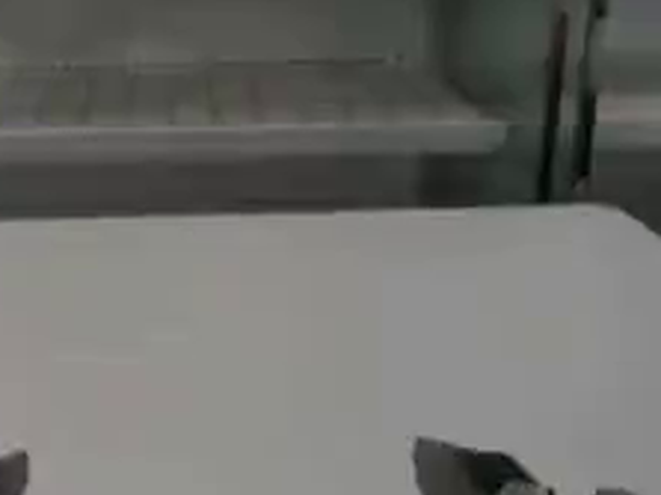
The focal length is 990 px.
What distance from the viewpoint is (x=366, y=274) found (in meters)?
0.614

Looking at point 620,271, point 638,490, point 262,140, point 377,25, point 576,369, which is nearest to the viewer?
point 638,490

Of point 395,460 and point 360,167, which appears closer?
point 395,460

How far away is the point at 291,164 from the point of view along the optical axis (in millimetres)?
1591

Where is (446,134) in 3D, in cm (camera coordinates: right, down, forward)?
(14.1, -14.2, 127.6)

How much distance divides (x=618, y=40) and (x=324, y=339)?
4.212 ft

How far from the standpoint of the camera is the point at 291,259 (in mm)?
633

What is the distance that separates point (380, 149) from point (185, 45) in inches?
18.11

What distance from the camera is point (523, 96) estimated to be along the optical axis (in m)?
1.258

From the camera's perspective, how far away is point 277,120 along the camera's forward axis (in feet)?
4.137

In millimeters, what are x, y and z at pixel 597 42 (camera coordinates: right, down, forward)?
(297, -231, 1163)

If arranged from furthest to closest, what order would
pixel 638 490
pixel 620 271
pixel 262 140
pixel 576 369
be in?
pixel 262 140, pixel 620 271, pixel 576 369, pixel 638 490

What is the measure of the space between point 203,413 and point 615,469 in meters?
0.176

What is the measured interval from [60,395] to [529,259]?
324 millimetres

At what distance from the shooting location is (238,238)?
666 mm

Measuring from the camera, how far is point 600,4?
1.148 m

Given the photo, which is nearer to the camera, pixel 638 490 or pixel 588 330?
pixel 638 490

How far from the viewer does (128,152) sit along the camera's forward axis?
1.210 m

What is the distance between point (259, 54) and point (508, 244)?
0.983 metres

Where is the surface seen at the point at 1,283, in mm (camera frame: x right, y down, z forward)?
(-200, 22, 576)

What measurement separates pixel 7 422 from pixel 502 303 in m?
0.288

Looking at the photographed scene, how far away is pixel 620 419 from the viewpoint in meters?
0.458
